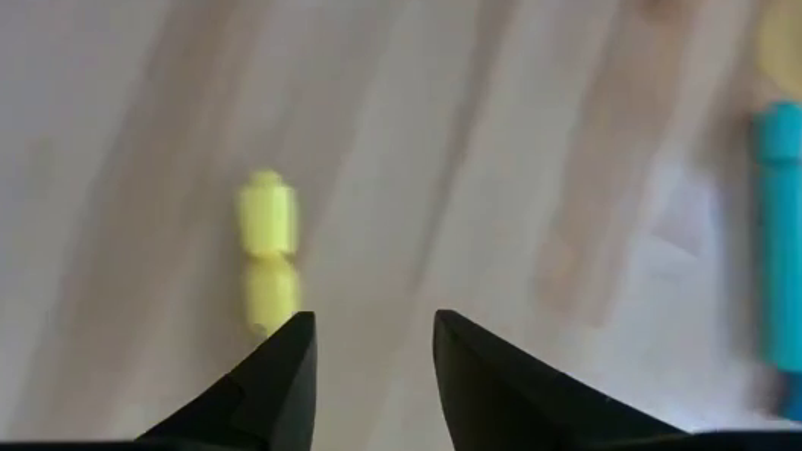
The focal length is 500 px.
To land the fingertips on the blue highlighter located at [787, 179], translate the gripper 19.5cm to the right, 1.0cm up and 12.8cm forward.
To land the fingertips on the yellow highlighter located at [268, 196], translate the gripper 3.6cm to the left, 1.4cm up and 7.6cm forward.
